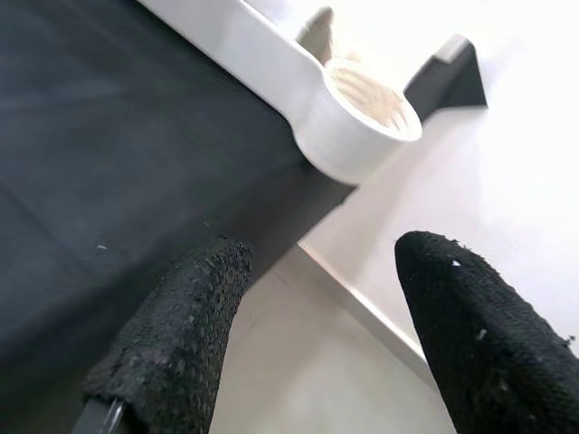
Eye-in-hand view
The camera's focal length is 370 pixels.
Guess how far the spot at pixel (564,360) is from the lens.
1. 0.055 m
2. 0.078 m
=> 1. 0.055 m
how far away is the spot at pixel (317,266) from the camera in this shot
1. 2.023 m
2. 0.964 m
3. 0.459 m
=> 2. 0.964 m
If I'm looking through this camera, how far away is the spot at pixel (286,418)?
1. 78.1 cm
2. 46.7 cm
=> 1. 78.1 cm
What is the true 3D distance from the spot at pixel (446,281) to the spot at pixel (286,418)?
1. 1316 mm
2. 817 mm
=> 2. 817 mm
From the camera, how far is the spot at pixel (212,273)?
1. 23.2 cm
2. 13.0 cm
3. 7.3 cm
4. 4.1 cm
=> 3. 7.3 cm
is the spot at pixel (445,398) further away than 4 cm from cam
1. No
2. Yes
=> 2. Yes
